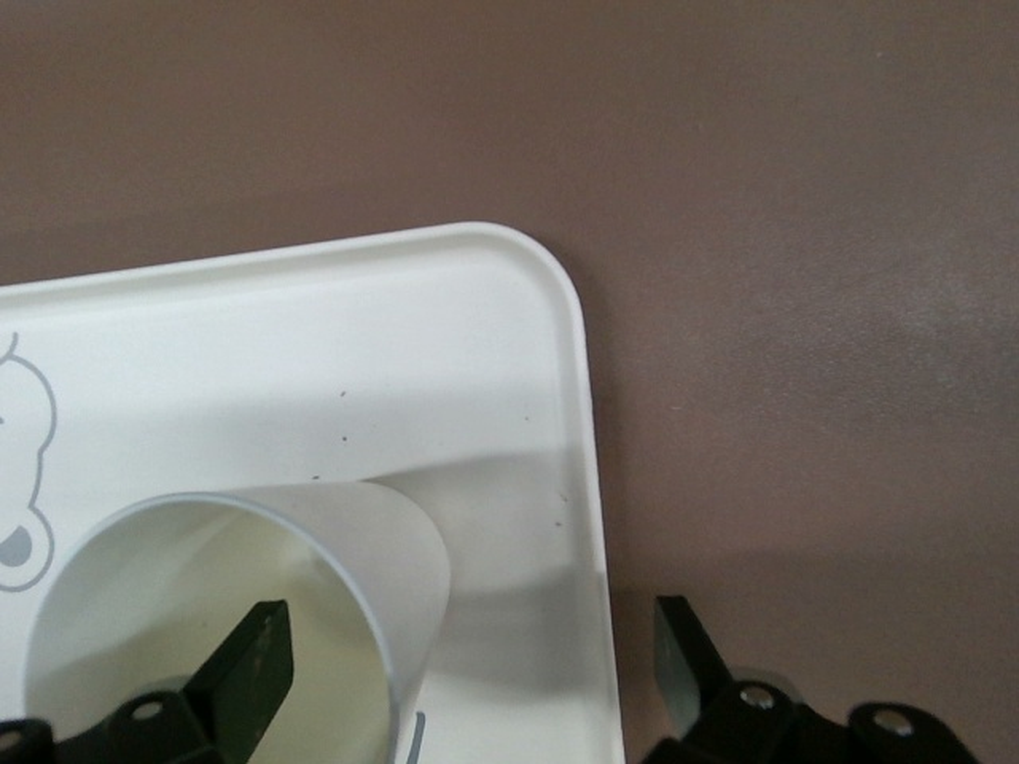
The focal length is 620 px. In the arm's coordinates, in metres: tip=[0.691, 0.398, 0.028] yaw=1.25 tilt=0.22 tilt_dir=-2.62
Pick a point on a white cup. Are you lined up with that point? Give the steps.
White cup: at (150, 592)
Going straight down, the gripper lands at: (472, 608)
Offset right in the picture ≈ -0.072 m
Offset up in the picture ≈ 0.011 m
Picture right, in the arm's axes = (cos(yaw), sin(yaw)) = (cos(1.25), sin(1.25)) = (0.315, 0.949)
Picture up, in the arm's axes = (-sin(yaw), cos(yaw)) = (-0.949, 0.315)
Move = offset right · picture right + offset up · picture up = -0.072 · (0.315, 0.949) + 0.011 · (-0.949, 0.315) = (-0.033, -0.065) m
New position = tip + move = (0.691, 0.398) + (-0.033, -0.065) = (0.658, 0.333) m
Length of the move = √((-0.033)² + (-0.065)²) = 0.073 m
Lined up (within 0.02 m)? 0.073 ≥ 0.02, so no
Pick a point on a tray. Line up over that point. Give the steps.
Tray: at (411, 362)
Going straight down, the gripper lands at: (472, 608)
Offset right in the picture ≈ -0.025 m
Offset up in the picture ≈ 0.068 m
Picture right, in the arm's axes = (cos(yaw), sin(yaw)) = (cos(1.25), sin(1.25)) = (0.315, 0.949)
Picture up, in the arm's axes = (-sin(yaw), cos(yaw)) = (-0.949, 0.315)
Move = offset right · picture right + offset up · picture up = -0.025 · (0.315, 0.949) + 0.068 · (-0.949, 0.315) = (-0.072, -0.002) m
New position = tip + move = (0.691, 0.398) + (-0.072, -0.002) = (0.619, 0.396) m
Length of the move = √((-0.072)² + (-0.002)²) = 0.072 m
Already lined up (within 0.02 m)? 0.072 ≥ 0.02, so no
